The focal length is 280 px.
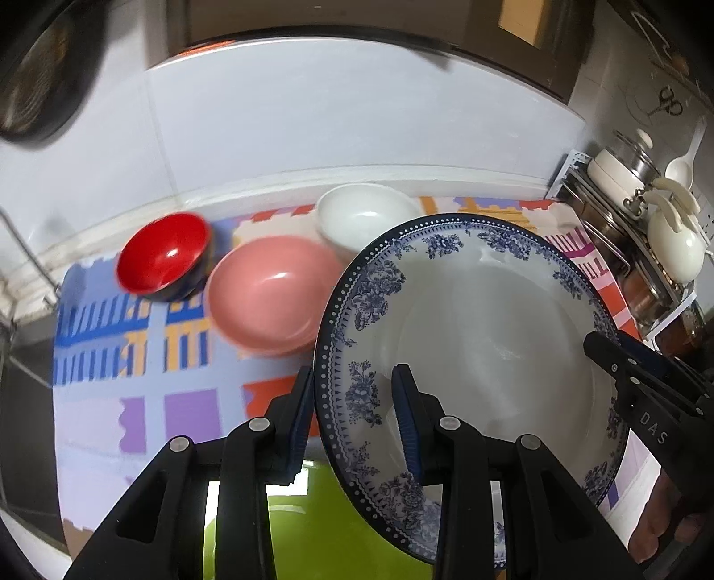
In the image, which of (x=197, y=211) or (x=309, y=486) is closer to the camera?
(x=309, y=486)

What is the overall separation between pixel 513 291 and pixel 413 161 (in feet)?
0.928

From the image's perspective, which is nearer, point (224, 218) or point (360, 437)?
point (360, 437)

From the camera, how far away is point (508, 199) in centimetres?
43.8

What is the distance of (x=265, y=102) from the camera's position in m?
0.231

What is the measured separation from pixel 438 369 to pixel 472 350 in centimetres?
2.5

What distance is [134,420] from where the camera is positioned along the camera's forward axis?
182 millimetres

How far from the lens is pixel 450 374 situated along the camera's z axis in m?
0.131

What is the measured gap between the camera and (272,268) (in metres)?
0.263

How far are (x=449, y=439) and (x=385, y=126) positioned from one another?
0.351 m

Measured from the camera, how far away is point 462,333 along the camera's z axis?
0.143 metres

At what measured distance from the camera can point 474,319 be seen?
0.484 feet

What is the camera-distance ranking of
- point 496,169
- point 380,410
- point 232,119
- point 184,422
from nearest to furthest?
1. point 380,410
2. point 184,422
3. point 232,119
4. point 496,169

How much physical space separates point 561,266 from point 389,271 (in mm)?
132

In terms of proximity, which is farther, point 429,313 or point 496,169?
point 496,169

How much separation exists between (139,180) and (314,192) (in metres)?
0.239

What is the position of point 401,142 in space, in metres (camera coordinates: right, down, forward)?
(0.065, -0.220, 0.324)

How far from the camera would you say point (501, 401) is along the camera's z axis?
0.416 ft

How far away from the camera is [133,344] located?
0.225m

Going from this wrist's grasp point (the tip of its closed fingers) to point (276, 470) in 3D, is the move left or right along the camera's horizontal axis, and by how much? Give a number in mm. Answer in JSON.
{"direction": "left", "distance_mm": 22}

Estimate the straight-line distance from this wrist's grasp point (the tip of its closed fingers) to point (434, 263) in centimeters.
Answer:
7.8

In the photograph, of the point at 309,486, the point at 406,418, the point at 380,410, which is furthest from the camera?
the point at 309,486

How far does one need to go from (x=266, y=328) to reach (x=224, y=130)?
0.229m

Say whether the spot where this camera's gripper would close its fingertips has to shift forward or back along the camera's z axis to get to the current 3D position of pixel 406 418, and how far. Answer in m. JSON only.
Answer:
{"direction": "back", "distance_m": 0.043}

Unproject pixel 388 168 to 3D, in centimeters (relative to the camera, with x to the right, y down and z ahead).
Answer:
(4.8, -19.2, 35.4)

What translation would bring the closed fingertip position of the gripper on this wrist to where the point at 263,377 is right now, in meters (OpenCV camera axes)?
(-0.080, 0.031, 0.098)

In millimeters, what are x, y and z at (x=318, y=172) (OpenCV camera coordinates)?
(-46, -173, 332)
